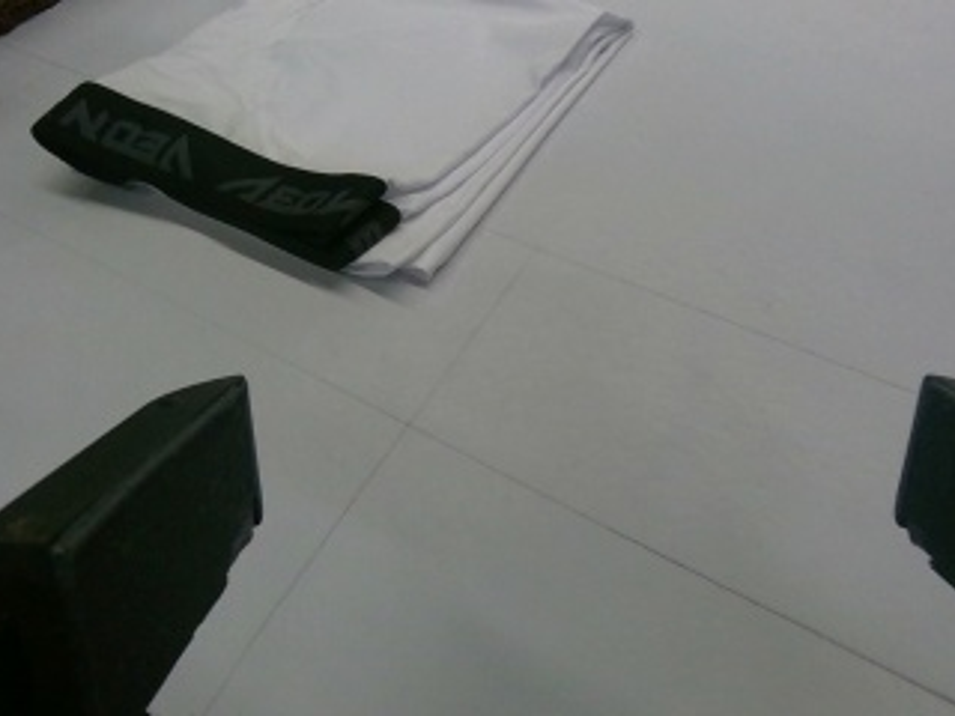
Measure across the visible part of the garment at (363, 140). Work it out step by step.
Real size ≈ 22.1 cm
Edges: (40, 140), (541, 140)
Size in pixels = 541 − 40 = 501 px
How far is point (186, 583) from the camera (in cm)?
7.2
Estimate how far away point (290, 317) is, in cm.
25.2
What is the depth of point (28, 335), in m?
0.253
